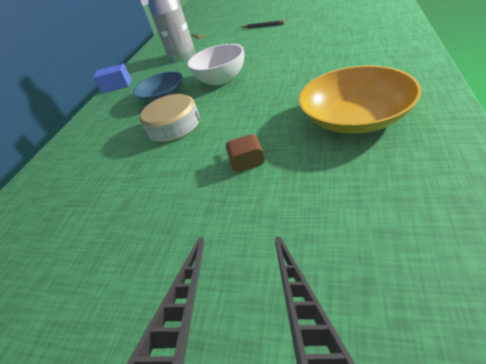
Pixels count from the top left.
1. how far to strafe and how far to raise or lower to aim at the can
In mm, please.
97 mm left and 7 mm up
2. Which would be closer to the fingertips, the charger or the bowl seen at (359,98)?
The charger
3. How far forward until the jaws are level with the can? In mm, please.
306 mm
